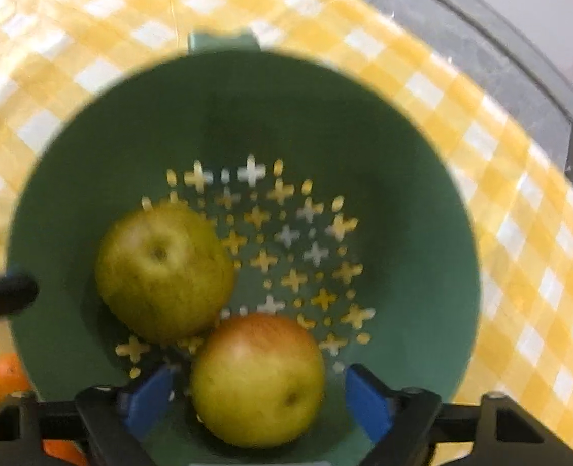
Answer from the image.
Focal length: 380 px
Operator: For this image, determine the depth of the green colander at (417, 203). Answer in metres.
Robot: The depth is 0.18 metres.
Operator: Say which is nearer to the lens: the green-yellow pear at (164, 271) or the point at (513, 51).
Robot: That would be the green-yellow pear at (164, 271).
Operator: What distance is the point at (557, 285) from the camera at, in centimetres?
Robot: Roughly 26 centimetres from the viewpoint.
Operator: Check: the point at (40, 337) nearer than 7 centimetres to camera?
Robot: Nope.
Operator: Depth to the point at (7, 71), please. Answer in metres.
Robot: Somewhere near 0.22 metres.
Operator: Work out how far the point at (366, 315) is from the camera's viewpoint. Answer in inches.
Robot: The point at (366, 315) sits about 8 inches away.
